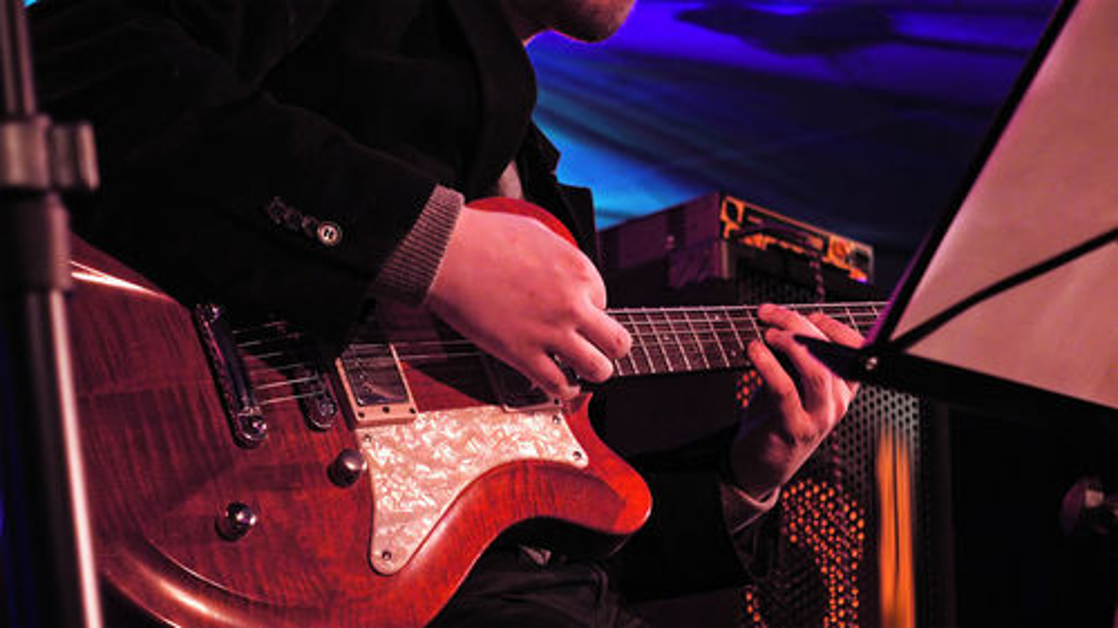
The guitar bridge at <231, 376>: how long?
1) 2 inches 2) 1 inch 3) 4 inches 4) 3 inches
3
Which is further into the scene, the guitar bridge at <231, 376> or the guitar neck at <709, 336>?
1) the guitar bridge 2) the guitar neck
2
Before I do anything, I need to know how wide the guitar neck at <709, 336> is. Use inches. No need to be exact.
2 inches
